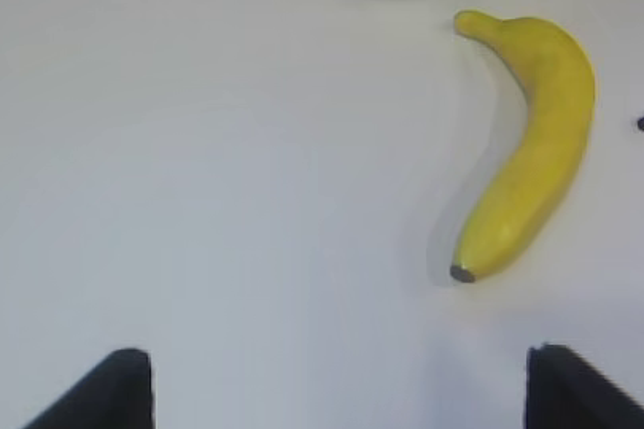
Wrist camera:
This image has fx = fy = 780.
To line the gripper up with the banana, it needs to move 12.3 cm right.
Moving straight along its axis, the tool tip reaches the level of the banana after 35.8 cm.
